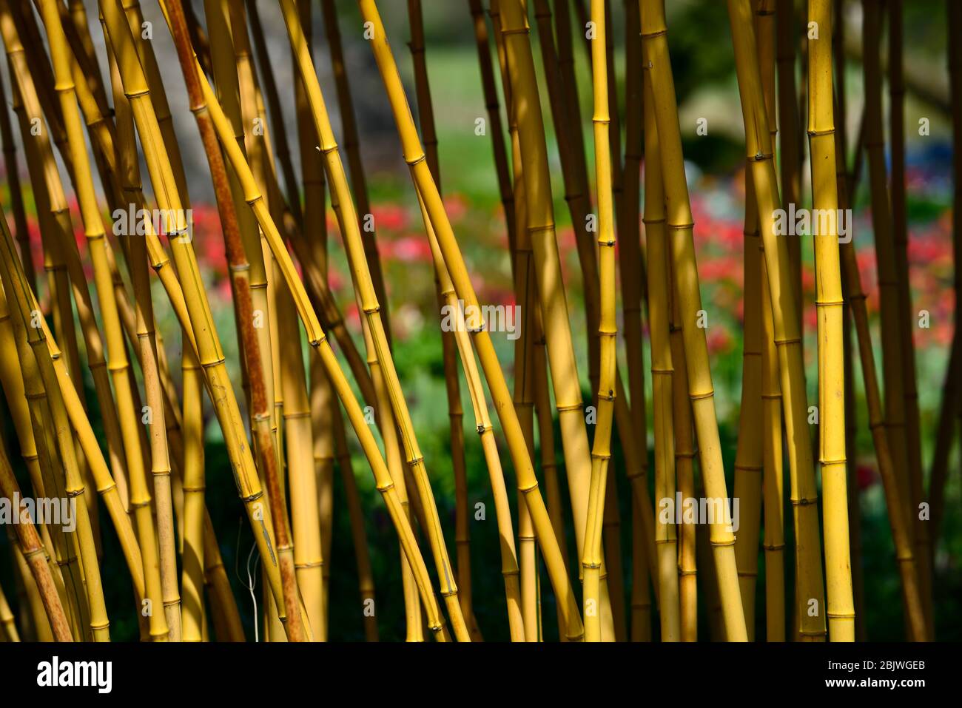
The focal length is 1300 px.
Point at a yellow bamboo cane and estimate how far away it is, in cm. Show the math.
Location: (150, 372)
Edges: (112, 72), (177, 638)
Size in the image = √((177 − 112)² + (638 − 72)²) = 570 px
Real size ≈ 58.0 cm
Distance from the camera = focal length × real size ÷ size in the image = 1300 × 58.0 ÷ 570 = 132.3 cm
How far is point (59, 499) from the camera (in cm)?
135.2
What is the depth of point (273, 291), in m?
1.373
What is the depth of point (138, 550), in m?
1.349
